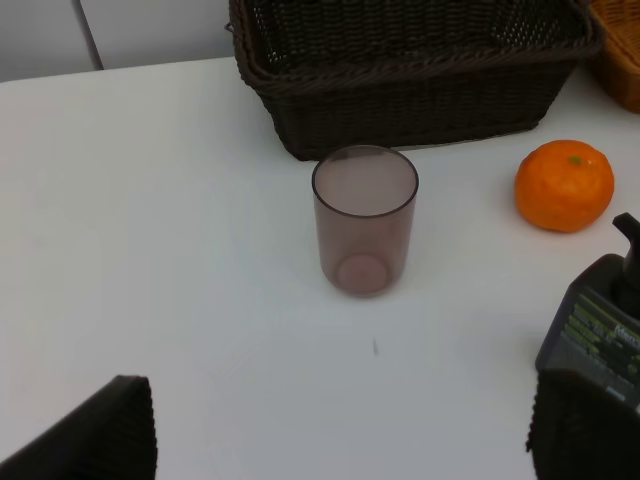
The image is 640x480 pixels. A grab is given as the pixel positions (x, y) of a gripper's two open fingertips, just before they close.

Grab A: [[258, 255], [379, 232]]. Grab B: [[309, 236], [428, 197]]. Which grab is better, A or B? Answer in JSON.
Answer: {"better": "B", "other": "finger_hits_object"}

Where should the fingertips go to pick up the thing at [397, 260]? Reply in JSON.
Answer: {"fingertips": [[298, 208], [430, 212]]}

